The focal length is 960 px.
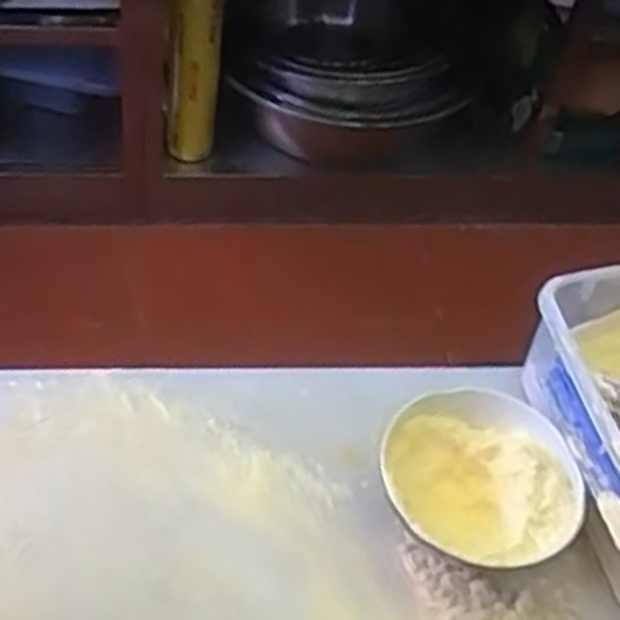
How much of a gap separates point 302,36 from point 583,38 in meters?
0.582

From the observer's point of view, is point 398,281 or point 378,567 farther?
point 398,281

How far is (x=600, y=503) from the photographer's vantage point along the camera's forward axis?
0.703 meters

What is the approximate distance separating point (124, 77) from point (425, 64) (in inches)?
22.55

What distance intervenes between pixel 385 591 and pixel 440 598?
0.039m

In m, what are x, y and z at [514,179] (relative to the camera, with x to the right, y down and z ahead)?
(0.425, -0.275, 2.065)

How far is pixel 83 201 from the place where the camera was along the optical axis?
1922 millimetres

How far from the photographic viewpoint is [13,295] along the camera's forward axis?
1.957m

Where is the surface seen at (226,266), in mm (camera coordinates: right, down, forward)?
(-174, -89, 1982)

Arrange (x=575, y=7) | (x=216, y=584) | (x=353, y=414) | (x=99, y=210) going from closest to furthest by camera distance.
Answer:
(x=216, y=584)
(x=353, y=414)
(x=575, y=7)
(x=99, y=210)

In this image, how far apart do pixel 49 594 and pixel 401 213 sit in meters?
1.475

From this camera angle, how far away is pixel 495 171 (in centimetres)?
203.2

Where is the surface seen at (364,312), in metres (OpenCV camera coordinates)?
(0.107, 0.004, 1.968)

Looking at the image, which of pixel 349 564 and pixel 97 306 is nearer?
pixel 349 564

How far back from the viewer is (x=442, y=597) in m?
0.718

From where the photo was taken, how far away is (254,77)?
5.974 ft

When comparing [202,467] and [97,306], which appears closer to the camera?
[202,467]

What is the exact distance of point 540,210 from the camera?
2.153 m

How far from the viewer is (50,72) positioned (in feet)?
5.792

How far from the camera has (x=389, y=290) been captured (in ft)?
6.423

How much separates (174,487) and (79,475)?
0.247 feet

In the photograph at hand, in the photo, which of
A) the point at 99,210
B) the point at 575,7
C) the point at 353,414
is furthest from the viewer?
the point at 99,210

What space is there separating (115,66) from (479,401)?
1251mm
